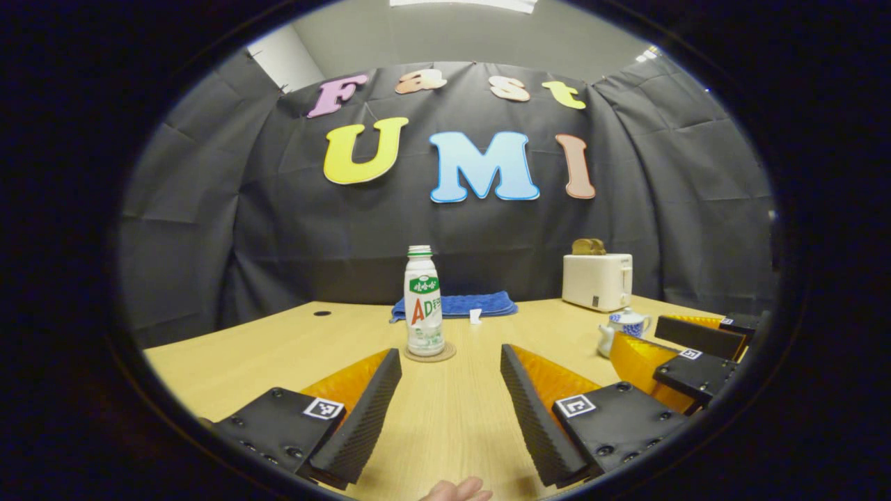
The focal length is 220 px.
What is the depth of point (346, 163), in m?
0.72
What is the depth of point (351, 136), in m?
0.71
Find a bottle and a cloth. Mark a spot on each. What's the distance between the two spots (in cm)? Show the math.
Bottle: at (424, 303), depth ≈ 33.0 cm
Cloth: at (463, 305), depth ≈ 61.8 cm
Difference across the image ≈ 11.2 cm
Depth difference = 61.8 - 33.0 = 28.8 cm
Distance = √(difference across the image² + depth difference²) = √(11.2² + 28.8²) = 30.9 cm
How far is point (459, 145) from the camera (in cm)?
70.5
